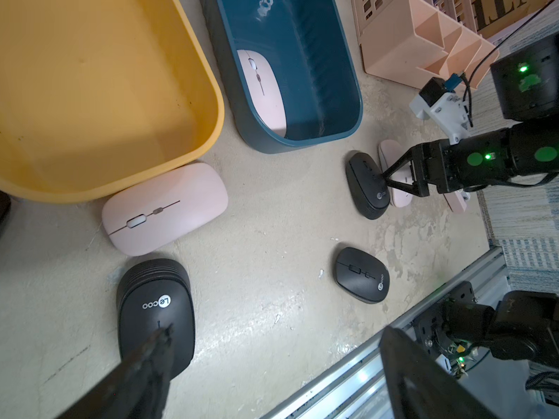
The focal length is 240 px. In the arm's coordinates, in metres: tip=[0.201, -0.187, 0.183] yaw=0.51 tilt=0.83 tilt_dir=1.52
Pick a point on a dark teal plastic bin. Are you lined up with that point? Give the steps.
Dark teal plastic bin: at (292, 31)
Spot straight below the gripper: (198, 291)
Error right in the picture: about 0.104 m
Error up in the picture: about 0.331 m
Picture right, in the arm's axes = (cos(yaw), sin(yaw)) = (cos(0.51), sin(0.51)) = (0.873, 0.488)
Picture up, in the arm's axes = (-sin(yaw), cos(yaw)) = (-0.488, 0.873)
Move = error right * picture right + error up * picture up = 0.104 * (0.873, 0.488) + 0.331 * (-0.488, 0.873) = (-0.071, 0.340) m
Target = tip + move = (0.201, -0.187) + (-0.071, 0.340) = (0.130, 0.153) m
Distance to move = sqrt((-0.071)^2 + 0.340^2) = 0.347 m
Lined up (within 0.02 m)? 0.347 >= 0.02, so no
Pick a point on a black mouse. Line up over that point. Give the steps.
Black mouse: at (362, 275)
Spot straight below the gripper: (198, 291)
Error right in the picture: about 0.203 m
Error up in the picture: about 0.009 m
Picture right, in the arm's axes = (cos(yaw), sin(yaw)) = (cos(0.51), sin(0.51)) = (0.873, 0.488)
Picture up, in the arm's axes = (-sin(yaw), cos(yaw)) = (-0.488, 0.873)
Move = error right * picture right + error up * picture up = 0.203 * (0.873, 0.488) + 0.009 * (-0.488, 0.873) = (0.173, 0.107) m
Target = tip + move = (0.201, -0.187) + (0.173, 0.107) = (0.374, -0.080) m
Distance to move = sqrt(0.173^2 + 0.107^2) = 0.203 m
Lined up before the move (within 0.02 m)? 0.203 >= 0.02, so no
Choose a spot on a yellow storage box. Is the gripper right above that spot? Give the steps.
Yellow storage box: at (89, 97)
Spot straight below the gripper: (198, 291)
Error right in the picture: about -0.107 m
Error up in the picture: about 0.164 m
Picture right, in the arm's axes = (cos(yaw), sin(yaw)) = (cos(0.51), sin(0.51)) = (0.873, 0.488)
Picture up, in the arm's axes = (-sin(yaw), cos(yaw)) = (-0.488, 0.873)
Move = error right * picture right + error up * picture up = -0.107 * (0.873, 0.488) + 0.164 * (-0.488, 0.873) = (-0.173, 0.091) m
Target = tip + move = (0.201, -0.187) + (-0.173, 0.091) = (0.028, -0.096) m
Distance to move = sqrt((-0.173)^2 + 0.091^2) = 0.195 m
Lined up (within 0.02 m)? 0.195 >= 0.02, so no
